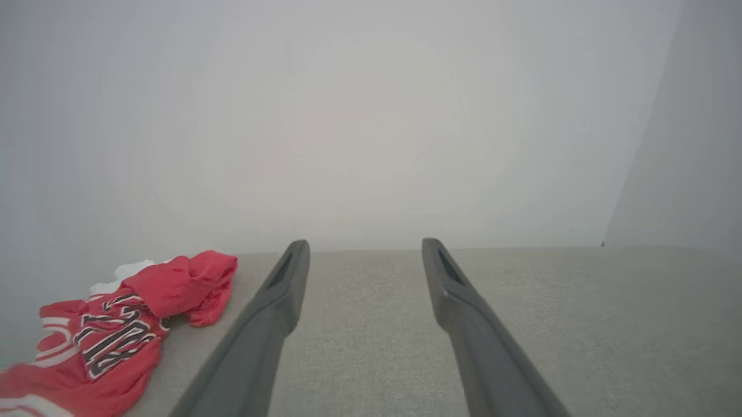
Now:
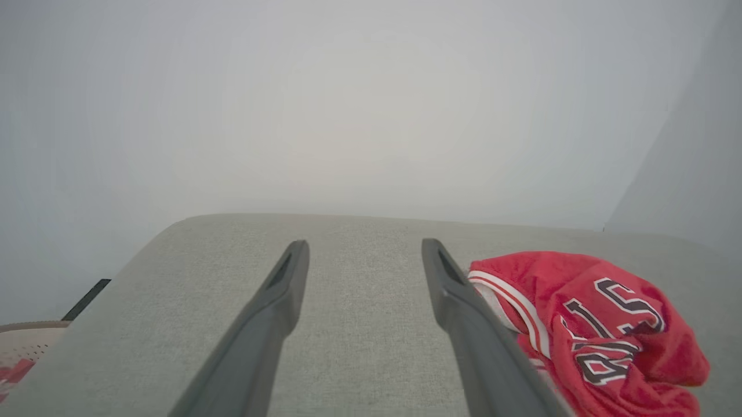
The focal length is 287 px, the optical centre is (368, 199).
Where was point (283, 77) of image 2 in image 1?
[253, 124]
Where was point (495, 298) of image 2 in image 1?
hidden
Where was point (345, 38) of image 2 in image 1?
[308, 83]
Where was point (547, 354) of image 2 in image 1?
hidden
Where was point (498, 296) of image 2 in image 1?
hidden
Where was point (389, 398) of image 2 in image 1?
out of view
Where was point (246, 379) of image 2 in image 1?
on the gripper
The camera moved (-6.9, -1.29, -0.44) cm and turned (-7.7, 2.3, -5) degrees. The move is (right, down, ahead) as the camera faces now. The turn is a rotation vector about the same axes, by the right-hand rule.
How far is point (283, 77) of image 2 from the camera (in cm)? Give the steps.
In image 1: (253, 124)
Lens distortion: small
Without the rotation = (253, 124) rotated by (7.7, -2.3, 5) degrees = (243, 68)
Disparity in x = 243 - 283 = -40 px
Pixels from centre = 243 - 368 = -125 px
Depth = (focal length * move right - pixels from centre * move ahead) / disparity = (287 * (-6.9) - (-125) * (-0.44)) / (-40) = (-1980.3 - 55) / (-40) = -2035.3 / (-40) = 50.9 cm
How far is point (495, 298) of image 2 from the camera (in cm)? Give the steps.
In image 1: hidden, so can't triangulate
Depth by eye ≈ 29.5 cm
